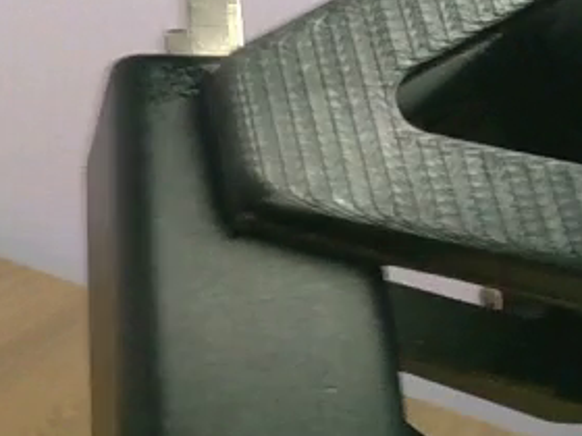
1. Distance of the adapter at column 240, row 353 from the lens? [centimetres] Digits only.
7.0
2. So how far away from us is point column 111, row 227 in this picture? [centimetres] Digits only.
7.3
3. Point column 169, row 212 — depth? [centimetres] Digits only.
7.1
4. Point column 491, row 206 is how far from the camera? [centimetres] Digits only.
7.2
